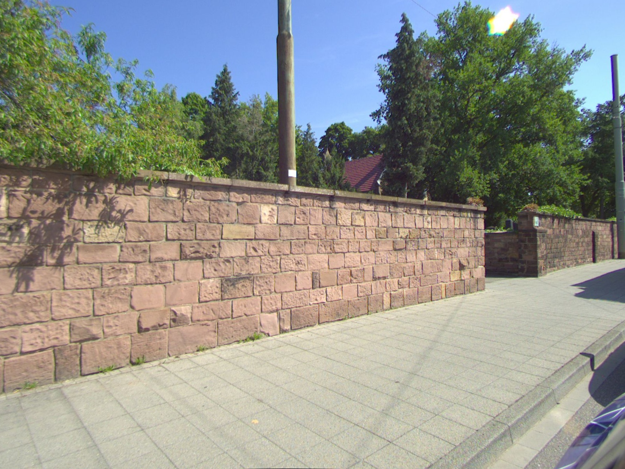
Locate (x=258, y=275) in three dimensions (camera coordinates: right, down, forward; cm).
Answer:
(-70, 51, 496)

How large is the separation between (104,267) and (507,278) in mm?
11926

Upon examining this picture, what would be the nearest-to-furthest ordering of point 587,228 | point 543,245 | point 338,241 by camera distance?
point 338,241 → point 543,245 → point 587,228

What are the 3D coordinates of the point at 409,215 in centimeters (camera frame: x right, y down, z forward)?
(182, -35, 737)

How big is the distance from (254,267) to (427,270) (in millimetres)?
4112

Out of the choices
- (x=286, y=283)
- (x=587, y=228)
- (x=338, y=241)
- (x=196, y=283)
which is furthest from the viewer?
(x=587, y=228)

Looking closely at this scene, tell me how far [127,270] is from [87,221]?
594 millimetres

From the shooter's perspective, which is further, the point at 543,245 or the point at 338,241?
the point at 543,245

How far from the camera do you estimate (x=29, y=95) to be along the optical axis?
3041 mm

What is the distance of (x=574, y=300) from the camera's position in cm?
840

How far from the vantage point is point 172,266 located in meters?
4.18

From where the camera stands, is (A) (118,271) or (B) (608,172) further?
(B) (608,172)

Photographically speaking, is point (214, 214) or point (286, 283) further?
point (286, 283)

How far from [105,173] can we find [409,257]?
539 centimetres

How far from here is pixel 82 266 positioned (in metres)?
3.52

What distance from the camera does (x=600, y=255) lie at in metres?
18.4

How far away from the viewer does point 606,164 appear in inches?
1236

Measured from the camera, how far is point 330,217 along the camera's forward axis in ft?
19.4

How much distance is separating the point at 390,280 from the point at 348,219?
4.83 feet

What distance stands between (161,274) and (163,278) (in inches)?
1.9

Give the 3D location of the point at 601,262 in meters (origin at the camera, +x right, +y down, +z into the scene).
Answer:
(12.53, 1.17, 17.60)

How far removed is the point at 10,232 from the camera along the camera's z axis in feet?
10.4

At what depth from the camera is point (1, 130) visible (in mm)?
2943
